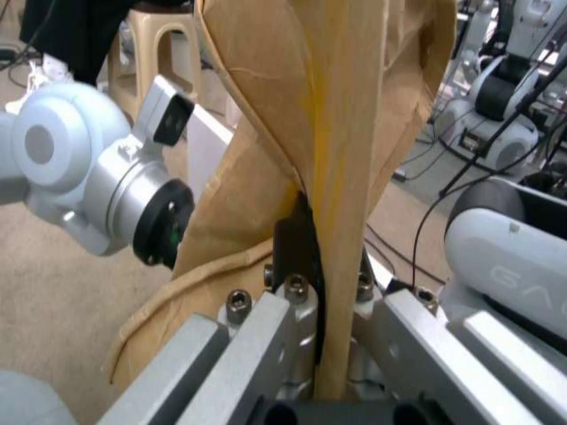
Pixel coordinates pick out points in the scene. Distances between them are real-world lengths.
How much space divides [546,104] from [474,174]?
519 mm

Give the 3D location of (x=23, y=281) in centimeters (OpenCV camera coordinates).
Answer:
(-70.1, 14.0, 77.5)

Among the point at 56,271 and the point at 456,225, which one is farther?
the point at 56,271

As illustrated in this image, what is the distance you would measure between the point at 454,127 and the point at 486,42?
497 millimetres

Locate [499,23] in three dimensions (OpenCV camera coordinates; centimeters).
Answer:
(144.4, -94.8, 189.7)

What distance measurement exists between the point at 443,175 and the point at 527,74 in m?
0.729

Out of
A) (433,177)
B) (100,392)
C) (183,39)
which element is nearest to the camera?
(100,392)

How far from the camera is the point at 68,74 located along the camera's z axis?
1.078 m

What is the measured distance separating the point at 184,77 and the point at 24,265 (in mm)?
910

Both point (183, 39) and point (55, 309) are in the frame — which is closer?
point (55, 309)

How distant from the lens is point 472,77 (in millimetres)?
2020

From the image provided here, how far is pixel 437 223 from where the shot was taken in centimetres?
132.3

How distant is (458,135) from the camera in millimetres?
1874

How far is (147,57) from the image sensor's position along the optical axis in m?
1.172

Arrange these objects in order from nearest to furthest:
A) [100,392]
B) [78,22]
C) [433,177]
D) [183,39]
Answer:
[100,392], [78,22], [183,39], [433,177]

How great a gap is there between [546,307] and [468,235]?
0.520ft

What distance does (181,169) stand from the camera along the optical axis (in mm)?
1208

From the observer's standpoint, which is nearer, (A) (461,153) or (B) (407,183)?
(B) (407,183)

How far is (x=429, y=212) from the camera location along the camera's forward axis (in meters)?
1.338

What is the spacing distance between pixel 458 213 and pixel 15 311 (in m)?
1.089

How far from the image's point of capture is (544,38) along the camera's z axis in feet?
5.662

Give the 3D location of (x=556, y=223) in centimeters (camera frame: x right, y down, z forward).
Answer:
(62.2, 1.8, 64.7)

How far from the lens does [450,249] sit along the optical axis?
2.081 ft
